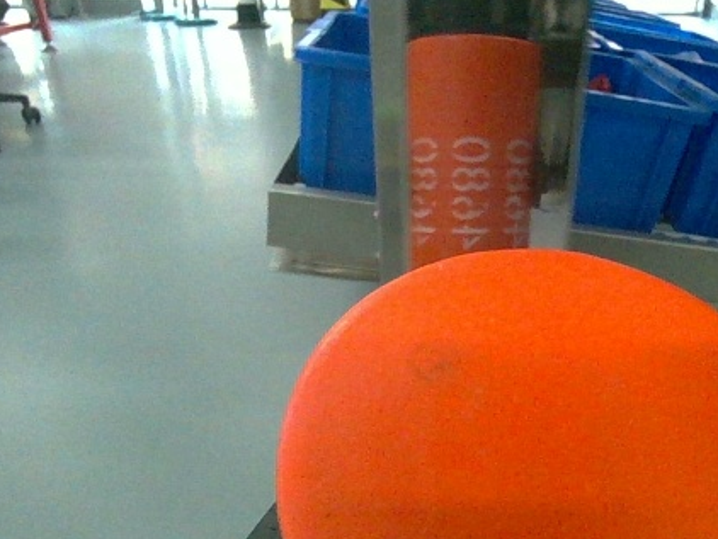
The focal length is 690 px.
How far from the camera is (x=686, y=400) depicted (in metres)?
0.059

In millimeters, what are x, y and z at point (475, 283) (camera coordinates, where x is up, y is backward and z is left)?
(-1, -66, -11)

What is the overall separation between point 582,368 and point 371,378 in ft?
0.064

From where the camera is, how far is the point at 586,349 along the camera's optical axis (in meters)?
0.061

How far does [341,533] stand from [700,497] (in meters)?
0.032

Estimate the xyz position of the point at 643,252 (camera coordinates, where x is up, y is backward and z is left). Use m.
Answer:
(0.021, -0.797, -0.341)

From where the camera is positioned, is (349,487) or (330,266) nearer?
(349,487)

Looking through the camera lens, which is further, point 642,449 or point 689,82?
point 689,82

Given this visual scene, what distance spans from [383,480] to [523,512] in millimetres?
13

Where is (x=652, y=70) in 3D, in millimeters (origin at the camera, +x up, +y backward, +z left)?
(286, -966, -419)

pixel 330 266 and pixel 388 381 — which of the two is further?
pixel 330 266

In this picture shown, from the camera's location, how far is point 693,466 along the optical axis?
0.058 m

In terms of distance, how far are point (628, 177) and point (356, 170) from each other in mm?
328

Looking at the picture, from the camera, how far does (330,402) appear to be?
6.3 cm

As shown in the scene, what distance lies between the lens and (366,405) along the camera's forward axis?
0.205ft

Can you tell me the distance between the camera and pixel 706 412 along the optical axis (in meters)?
0.059

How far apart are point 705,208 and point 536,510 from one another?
88.5 cm

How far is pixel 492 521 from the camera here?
0.190 feet

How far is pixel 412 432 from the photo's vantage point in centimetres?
6.1

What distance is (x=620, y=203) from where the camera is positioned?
32.68 inches
